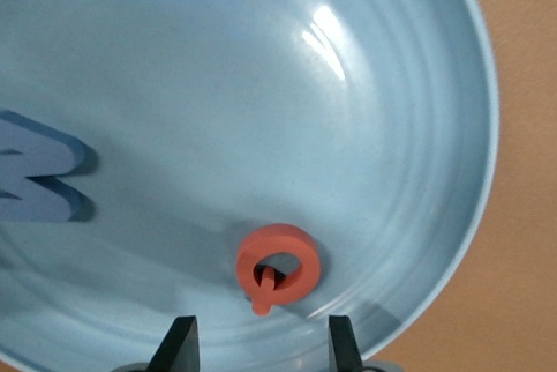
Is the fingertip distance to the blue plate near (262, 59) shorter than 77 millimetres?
No
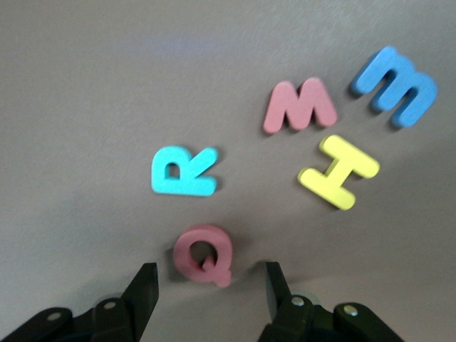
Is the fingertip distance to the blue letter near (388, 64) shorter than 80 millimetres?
No
